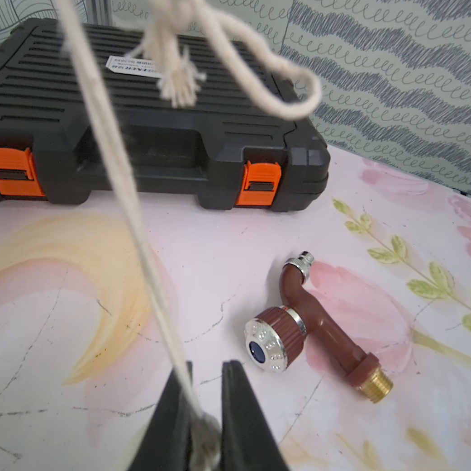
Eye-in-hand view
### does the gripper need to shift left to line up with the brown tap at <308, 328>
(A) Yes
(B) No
B

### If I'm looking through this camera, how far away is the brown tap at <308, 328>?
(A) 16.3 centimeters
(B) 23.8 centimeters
B

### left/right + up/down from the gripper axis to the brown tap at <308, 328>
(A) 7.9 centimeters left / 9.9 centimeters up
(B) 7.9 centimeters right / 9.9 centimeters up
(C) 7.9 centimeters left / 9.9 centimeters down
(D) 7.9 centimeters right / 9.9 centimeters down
D

